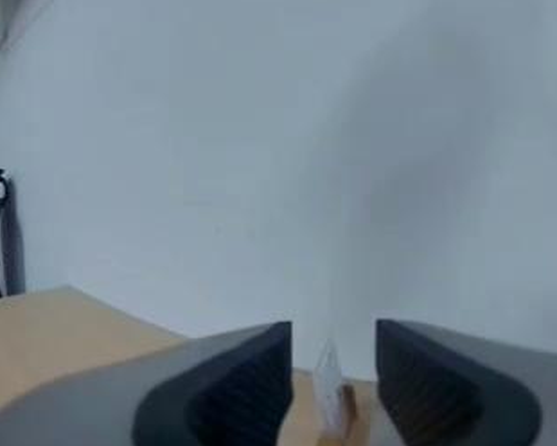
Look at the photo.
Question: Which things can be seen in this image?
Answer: The image shows a pale wall, a tan surface, two gripper fingers with dark ridged pads, a small white and brown object, and part of a dark object at the left edge.

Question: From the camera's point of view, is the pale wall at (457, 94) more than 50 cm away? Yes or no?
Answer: no

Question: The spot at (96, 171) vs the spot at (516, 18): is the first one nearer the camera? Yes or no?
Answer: no

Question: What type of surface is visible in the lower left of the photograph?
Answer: A light wood-coloured flat surface

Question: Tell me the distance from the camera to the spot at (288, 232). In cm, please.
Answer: 48.9

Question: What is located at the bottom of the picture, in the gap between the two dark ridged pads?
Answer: It is a thin, upright white object with a brown part beside it.

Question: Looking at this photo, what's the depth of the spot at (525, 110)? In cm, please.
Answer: 30.1

